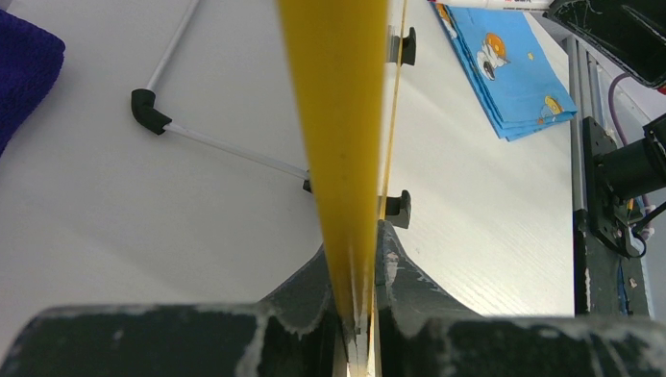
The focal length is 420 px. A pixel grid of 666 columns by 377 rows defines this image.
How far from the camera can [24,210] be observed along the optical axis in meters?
0.182

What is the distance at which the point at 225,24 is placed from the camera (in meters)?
0.276

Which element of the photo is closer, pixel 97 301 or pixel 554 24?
pixel 97 301

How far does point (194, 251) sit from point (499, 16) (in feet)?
1.502

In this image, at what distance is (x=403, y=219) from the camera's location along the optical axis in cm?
26.0

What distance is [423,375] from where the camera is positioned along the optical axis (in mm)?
31

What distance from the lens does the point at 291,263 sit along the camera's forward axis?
0.238 metres

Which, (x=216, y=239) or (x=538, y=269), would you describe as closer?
(x=216, y=239)

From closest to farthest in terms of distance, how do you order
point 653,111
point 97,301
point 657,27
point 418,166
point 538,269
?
point 97,301 < point 657,27 < point 418,166 < point 538,269 < point 653,111

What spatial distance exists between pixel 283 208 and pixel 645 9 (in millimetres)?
232

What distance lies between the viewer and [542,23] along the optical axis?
0.646 meters

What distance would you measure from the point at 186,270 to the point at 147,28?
0.143 metres

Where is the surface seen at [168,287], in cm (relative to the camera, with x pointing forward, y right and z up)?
(20.0, -7.6, -4.6)

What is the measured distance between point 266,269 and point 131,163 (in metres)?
0.087

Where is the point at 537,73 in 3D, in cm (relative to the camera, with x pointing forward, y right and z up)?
(49.0, 25.4, 14.2)

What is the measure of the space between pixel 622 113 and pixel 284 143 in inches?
25.51

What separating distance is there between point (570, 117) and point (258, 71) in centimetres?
41.6

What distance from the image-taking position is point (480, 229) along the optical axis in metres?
0.339

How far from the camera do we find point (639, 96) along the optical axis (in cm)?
70.9

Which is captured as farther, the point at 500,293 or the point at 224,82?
the point at 500,293

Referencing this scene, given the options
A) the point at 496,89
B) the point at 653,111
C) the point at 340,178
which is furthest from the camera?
the point at 653,111

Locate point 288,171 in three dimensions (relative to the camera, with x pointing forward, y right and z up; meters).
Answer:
(0.256, -0.027, 0.010)

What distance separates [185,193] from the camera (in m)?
0.221
